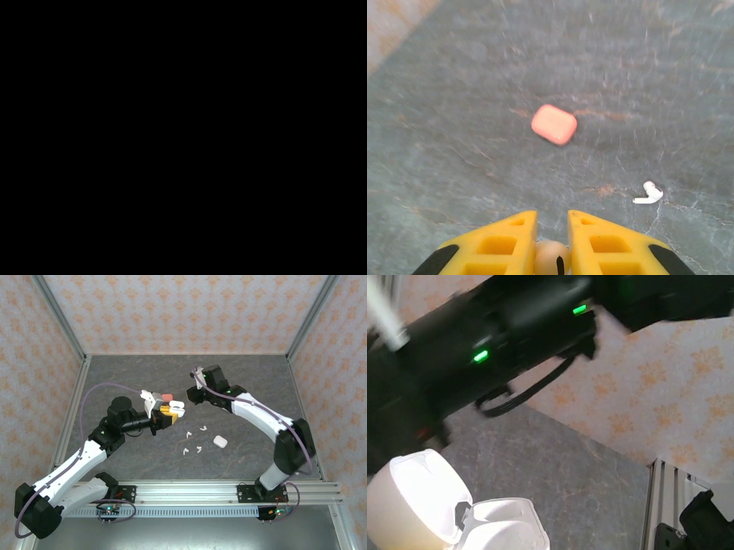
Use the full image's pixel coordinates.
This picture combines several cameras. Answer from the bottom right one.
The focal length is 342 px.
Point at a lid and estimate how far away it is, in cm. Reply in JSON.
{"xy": [410, 506], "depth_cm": 6.0}
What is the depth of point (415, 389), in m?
0.162
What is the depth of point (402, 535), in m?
0.062
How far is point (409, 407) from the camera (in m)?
0.164
